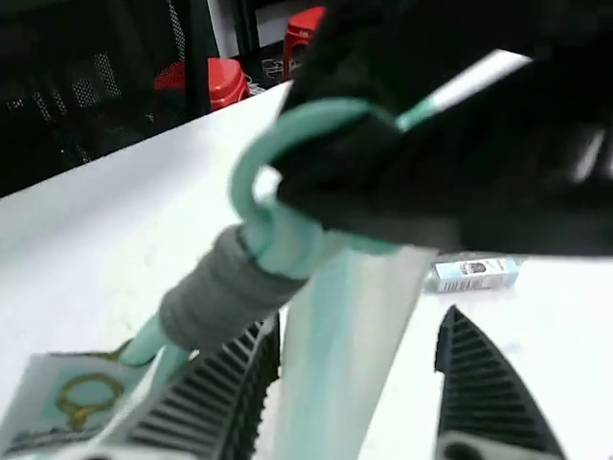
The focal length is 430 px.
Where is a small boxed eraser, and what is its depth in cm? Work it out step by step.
Position in the image: (496, 272)
Edge pixels: (436, 278), (518, 270)
Size in the image = √((518 − 436)² + (278 − 270)²) = 82 px
Physical size ≈ 5.7 cm
Distance = focal length × physical size ÷ size in the image = 430 × 5.7 ÷ 82 = 29.9 cm
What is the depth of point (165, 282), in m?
0.341
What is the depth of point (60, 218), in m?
0.407
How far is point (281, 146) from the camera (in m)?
0.070
